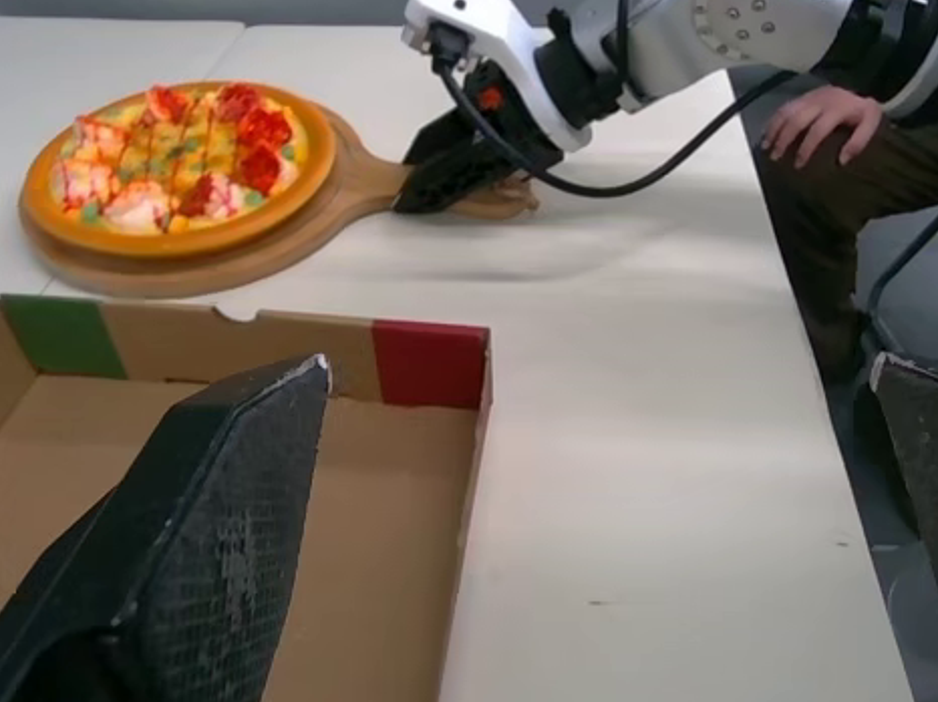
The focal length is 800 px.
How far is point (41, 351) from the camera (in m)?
0.340
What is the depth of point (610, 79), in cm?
38.3
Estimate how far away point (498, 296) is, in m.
0.391
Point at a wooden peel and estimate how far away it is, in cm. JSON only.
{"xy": [363, 184], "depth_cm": 44.7}
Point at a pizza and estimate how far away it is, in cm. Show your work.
Pixel: (176, 161)
Endpoints: (52, 166), (309, 153)
Apparent size = √((309 − 52)² + (166 − 153)²) = 257 px
Real size ≈ 13.2 cm
Depth = focal length × real size ÷ apparent size = 800 × 13.2 ÷ 257 = 41.1 cm
